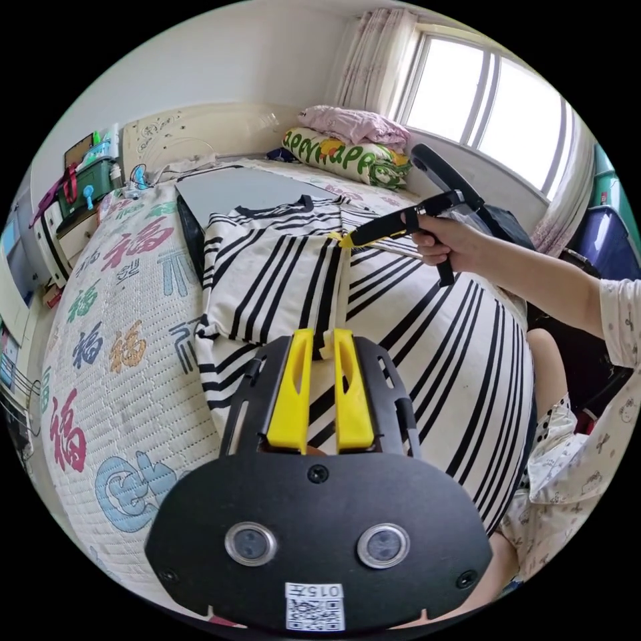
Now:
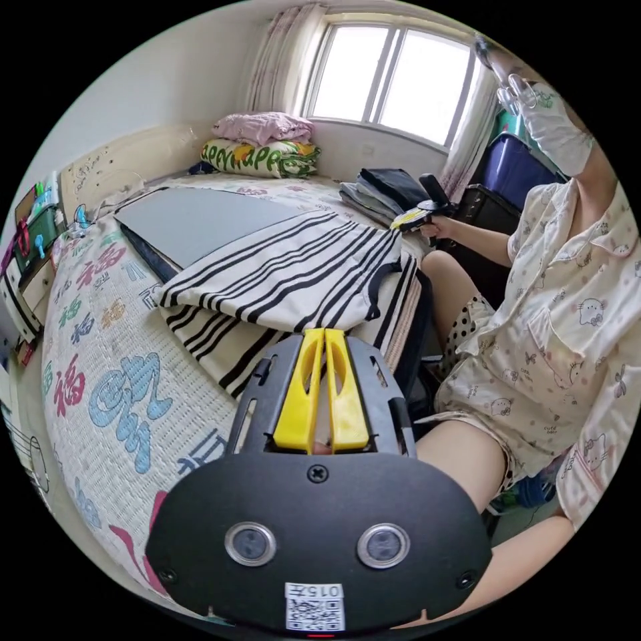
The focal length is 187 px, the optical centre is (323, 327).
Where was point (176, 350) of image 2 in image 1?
hidden
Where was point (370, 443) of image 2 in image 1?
on the gripper
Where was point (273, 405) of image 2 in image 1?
moved
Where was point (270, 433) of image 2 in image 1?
on the gripper
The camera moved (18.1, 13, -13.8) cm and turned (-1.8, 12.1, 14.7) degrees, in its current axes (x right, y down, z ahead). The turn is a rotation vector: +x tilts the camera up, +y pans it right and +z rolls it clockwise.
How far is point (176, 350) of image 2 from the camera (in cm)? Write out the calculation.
Match in image 1: hidden, so can't triangulate
Depth by eye ≈ 25.9 cm
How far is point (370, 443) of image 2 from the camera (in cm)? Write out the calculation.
Match in image 1: it moves with the camera, so can't triangulate
Depth by eye ≈ 6.1 cm
